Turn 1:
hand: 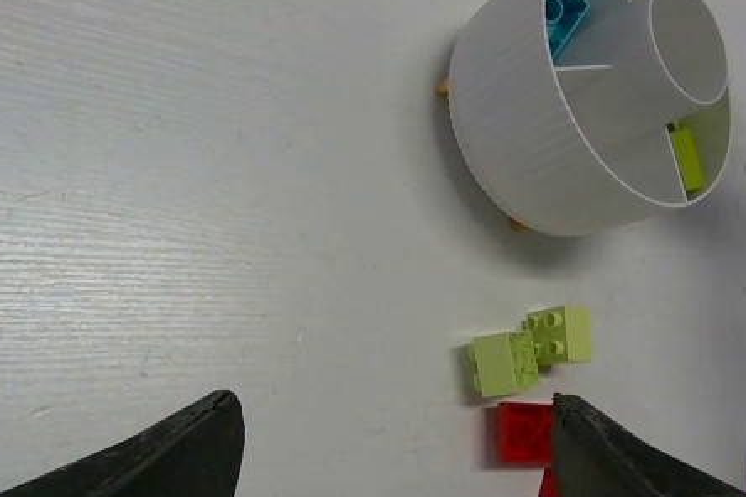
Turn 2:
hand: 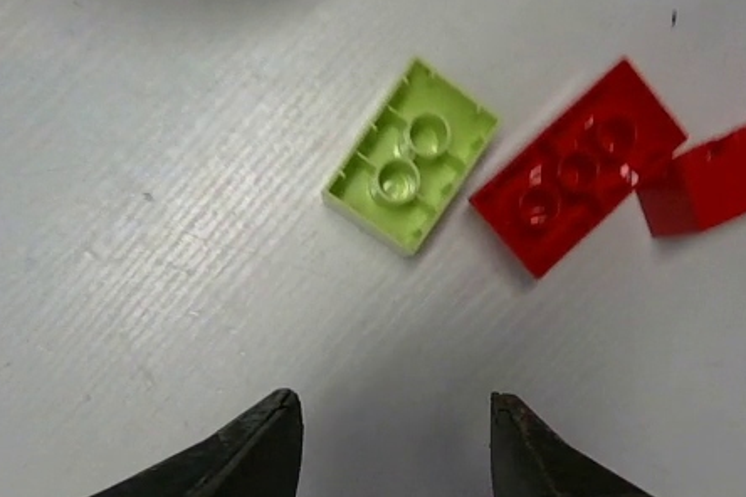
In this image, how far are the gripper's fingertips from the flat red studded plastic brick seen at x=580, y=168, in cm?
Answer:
9.8
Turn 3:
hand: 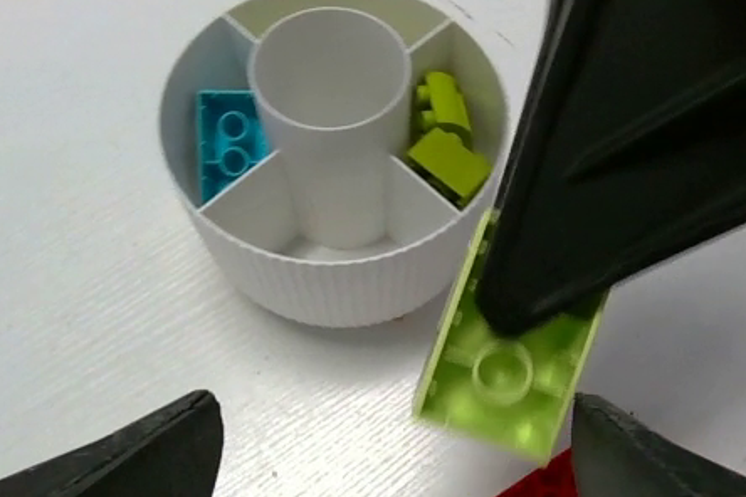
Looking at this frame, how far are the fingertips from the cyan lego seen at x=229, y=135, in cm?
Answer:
21.1
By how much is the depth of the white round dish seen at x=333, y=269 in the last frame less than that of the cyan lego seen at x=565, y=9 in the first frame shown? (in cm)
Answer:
8.6
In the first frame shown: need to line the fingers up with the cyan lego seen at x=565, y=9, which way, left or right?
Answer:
right
